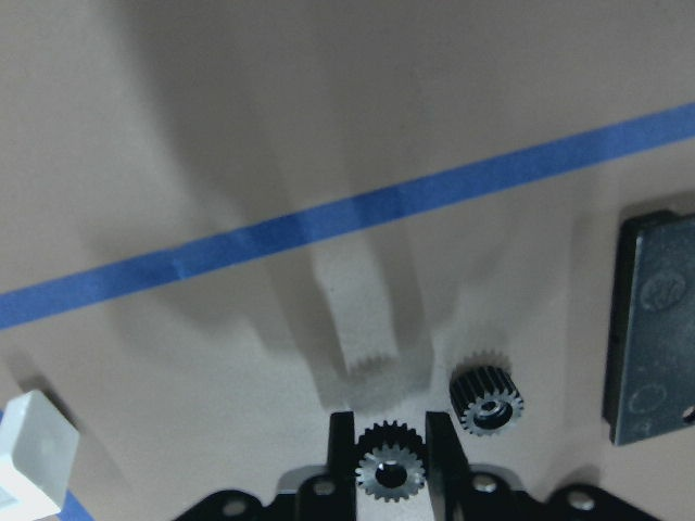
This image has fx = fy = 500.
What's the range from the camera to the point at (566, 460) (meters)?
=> 0.197 m
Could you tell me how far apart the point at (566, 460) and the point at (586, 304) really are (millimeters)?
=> 76 mm
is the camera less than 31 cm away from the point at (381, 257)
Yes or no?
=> yes
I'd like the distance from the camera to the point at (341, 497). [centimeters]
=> 11.0 cm
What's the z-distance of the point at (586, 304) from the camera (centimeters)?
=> 15.9 cm
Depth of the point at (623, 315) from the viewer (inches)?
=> 6.0 in
